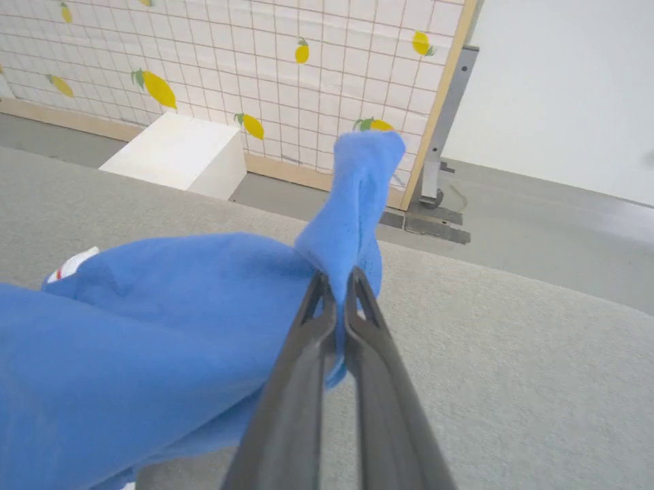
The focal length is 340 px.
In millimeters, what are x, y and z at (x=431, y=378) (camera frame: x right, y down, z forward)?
(83, 106, 266)

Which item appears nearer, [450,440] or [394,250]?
[450,440]

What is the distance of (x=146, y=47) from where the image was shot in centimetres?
77.9

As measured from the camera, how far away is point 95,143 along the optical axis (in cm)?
103.7

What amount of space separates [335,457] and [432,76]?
678 mm

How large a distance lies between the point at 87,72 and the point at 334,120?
699 mm

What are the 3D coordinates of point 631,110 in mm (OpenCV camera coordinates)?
(716, -317, 757)

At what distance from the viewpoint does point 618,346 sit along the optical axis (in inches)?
12.09

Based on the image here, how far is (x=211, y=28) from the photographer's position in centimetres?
70.6

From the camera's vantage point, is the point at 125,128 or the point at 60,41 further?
the point at 125,128

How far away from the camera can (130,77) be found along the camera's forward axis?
0.86 m

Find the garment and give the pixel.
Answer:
[116, 340]

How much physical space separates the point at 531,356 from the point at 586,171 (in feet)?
2.81

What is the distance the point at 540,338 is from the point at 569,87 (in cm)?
74.5

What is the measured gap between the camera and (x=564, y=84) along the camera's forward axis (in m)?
0.76

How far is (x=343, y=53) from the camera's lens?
0.67m

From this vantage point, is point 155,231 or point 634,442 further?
point 155,231

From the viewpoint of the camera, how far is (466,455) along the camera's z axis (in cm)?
23.1
